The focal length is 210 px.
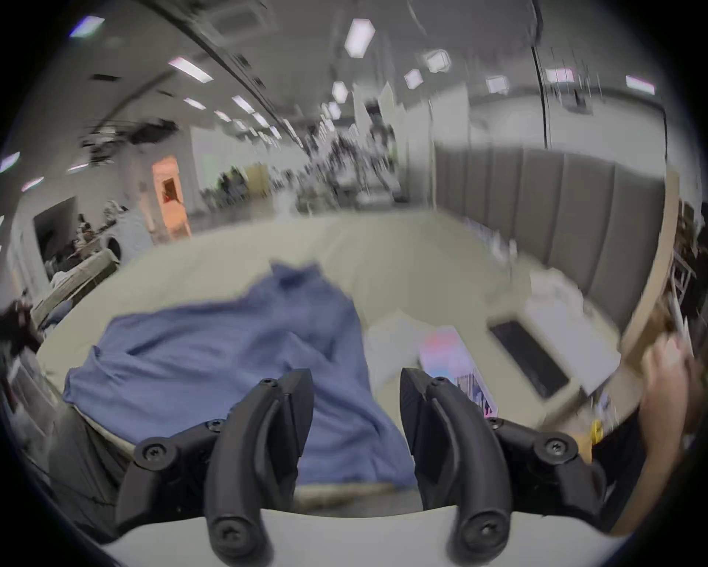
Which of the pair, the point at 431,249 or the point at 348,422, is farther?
the point at 431,249

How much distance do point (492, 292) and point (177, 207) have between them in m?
8.591

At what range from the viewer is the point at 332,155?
3.526 meters

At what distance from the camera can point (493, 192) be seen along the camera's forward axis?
607mm

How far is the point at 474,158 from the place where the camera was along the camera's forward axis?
66.5 centimetres

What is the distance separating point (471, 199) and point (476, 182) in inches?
3.30

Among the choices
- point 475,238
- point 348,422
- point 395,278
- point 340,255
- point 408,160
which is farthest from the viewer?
point 408,160

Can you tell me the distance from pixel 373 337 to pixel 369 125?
8.636 feet

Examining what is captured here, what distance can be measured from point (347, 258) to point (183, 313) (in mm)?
393

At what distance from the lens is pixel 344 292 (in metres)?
0.383

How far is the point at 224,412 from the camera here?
0.187 meters

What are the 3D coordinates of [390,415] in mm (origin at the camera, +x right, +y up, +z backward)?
(37, -134, -185)

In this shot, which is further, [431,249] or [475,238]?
[475,238]

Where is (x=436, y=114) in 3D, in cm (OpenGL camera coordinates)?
(123.1, 253.6, -232.3)

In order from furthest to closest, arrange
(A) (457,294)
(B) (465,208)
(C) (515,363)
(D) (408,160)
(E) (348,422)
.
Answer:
(D) (408,160) > (B) (465,208) > (A) (457,294) > (C) (515,363) > (E) (348,422)

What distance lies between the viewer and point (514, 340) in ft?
0.798

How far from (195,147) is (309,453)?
836.9 centimetres

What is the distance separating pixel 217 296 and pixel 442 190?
1.102m

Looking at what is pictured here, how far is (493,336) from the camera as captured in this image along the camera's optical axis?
259mm

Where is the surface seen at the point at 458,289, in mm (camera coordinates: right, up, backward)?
(198, -12, -367)

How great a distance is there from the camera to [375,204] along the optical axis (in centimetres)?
240.5

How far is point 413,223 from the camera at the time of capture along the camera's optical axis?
2.525 ft

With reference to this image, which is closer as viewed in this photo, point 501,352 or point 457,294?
point 501,352
